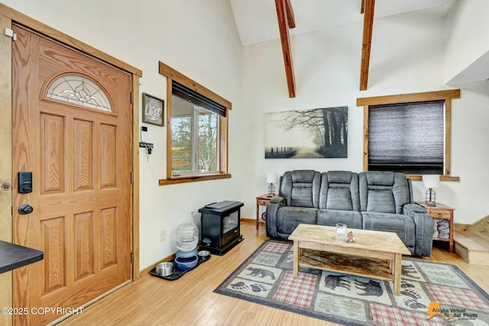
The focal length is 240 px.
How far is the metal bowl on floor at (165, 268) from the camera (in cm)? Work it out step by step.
Edge pixels: (155, 269), (173, 269)
Actual size ≈ 20.0 cm
Size in the image = 173 - 155 = 18 px
Distance from the camera = focal length · actual size / size in the image = 240 · 20.0 / 18 = 266.7 cm
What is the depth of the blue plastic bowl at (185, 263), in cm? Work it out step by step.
Edge pixels: (175, 264), (198, 262)
Actual size ≈ 26.2 cm
Size in the image = √((198 - 175)² + (264 - 262)²) = 23 px
Distance from the camera = focal length · actual size / size in the image = 240 · 26.2 / 23 = 273.4 cm
